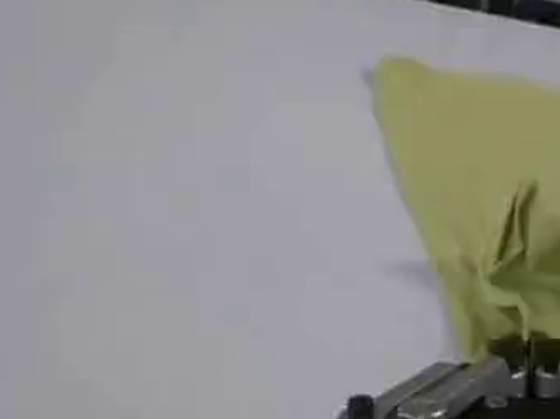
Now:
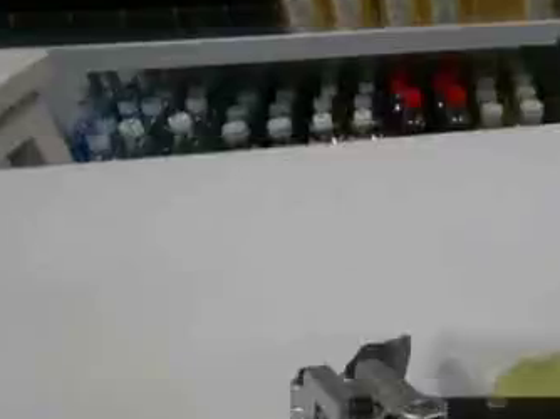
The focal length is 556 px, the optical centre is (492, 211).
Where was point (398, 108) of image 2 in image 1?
hidden
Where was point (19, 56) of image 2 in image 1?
out of view
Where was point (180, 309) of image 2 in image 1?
[123, 18]
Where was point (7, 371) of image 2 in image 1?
out of view
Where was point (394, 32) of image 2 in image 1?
out of view
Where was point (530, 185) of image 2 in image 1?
[392, 26]
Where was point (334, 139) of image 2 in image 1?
hidden
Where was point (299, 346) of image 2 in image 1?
[209, 53]
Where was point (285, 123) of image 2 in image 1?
out of view
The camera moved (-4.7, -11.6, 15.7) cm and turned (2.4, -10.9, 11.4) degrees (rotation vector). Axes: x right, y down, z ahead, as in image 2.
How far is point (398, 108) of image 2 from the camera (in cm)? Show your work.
Same point in image 1: hidden, so can't triangulate
Depth ~ 94.3 cm
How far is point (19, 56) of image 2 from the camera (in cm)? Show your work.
Same point in image 1: out of view, so can't triangulate
Depth ~ 57.9 cm
